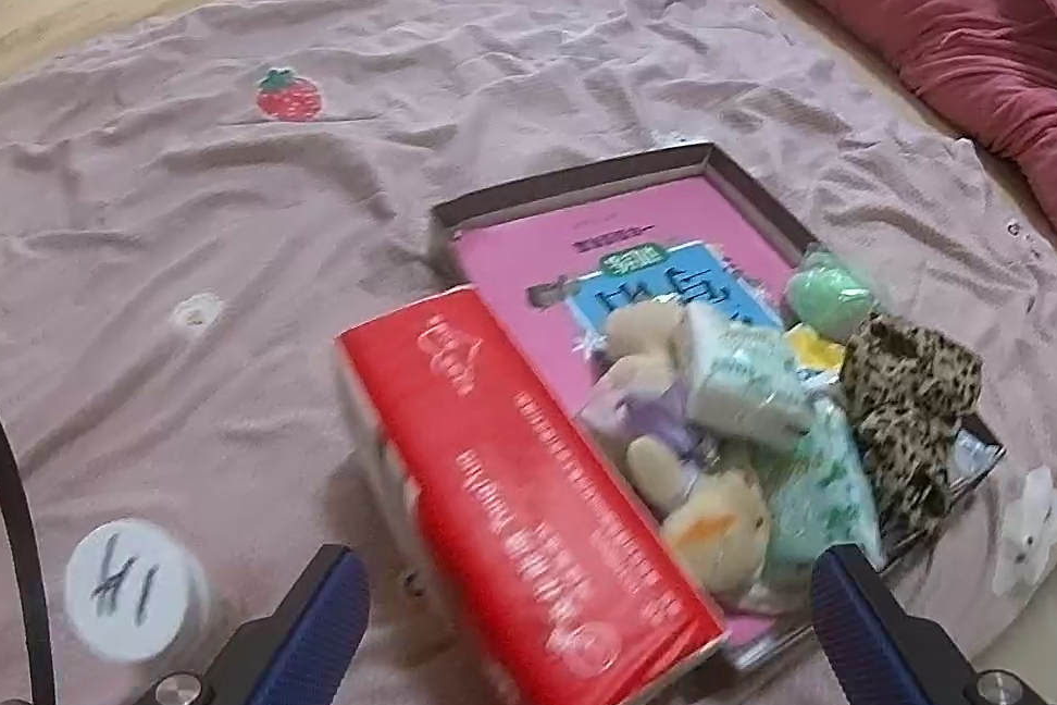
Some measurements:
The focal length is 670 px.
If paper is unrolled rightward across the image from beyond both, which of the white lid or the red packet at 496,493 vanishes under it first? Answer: the white lid
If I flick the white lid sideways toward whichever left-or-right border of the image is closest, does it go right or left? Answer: left
